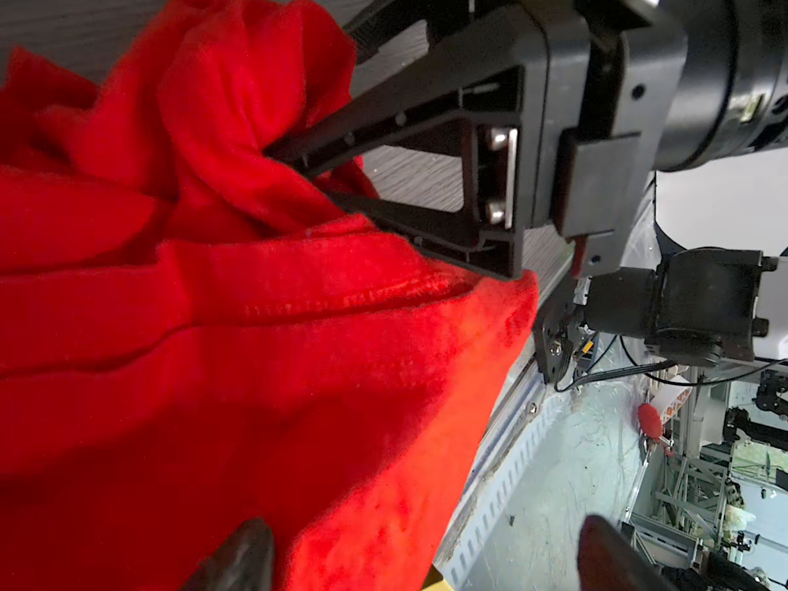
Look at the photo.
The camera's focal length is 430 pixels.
### Still short of the red cloth at x=54, y=329 after the jaws advance 7 cm straight ahead?
no

### What up/down adjustment of the end effector, in its own frame, centers it on the red cloth at x=54, y=329, in centimeters? Reply in plain English.
The gripper's vertical error to the red cloth at x=54, y=329, expressed in its own frame, is 3.4 cm up.

### State the lateral offset of the red cloth at x=54, y=329 with respect to the gripper tips. Give it in centimeters. Reply in plain English.
Relative to the jaws, the side-to-side position of the red cloth at x=54, y=329 is 8.8 cm left.

